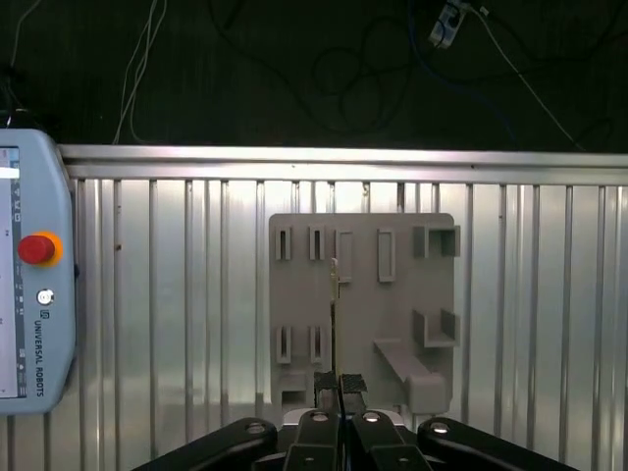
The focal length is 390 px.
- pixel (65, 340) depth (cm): 39.8
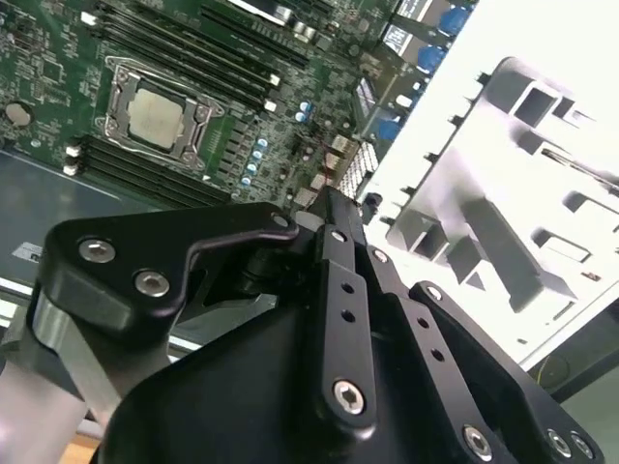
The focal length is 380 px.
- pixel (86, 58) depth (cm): 31.2
